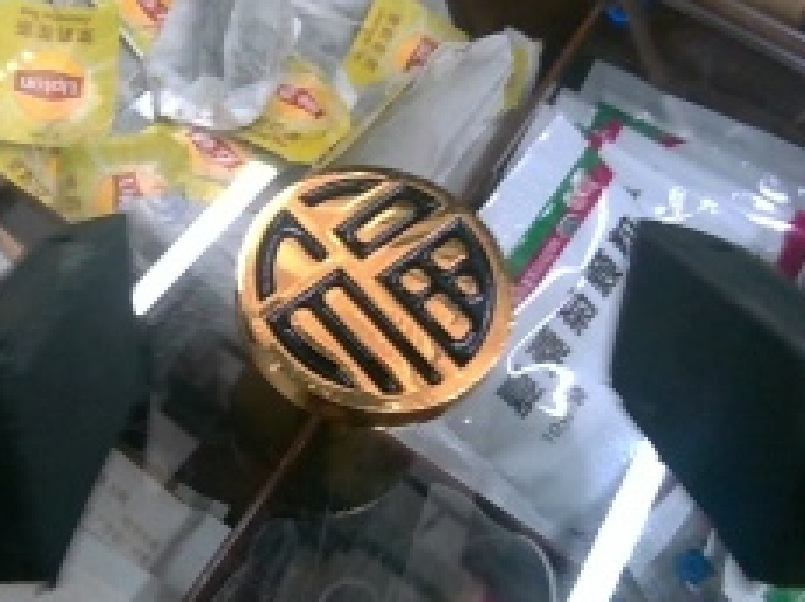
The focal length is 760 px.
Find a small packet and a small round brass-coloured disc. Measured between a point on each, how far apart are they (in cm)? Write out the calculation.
Small packet: at (47, 85), depth ≈ 16.5 cm
Small round brass-coloured disc: at (372, 288), depth ≈ 8.9 cm
Gap across the image ≈ 7.6 cm
Depth gap = 16.5 − 8.9 = 7.6 cm
Distance = √(gap across the image² + depth gap²) = √(7.6² + 7.6²) = 10.7 cm
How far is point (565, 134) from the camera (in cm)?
14.4
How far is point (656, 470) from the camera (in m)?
0.125
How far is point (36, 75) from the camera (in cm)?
16.5
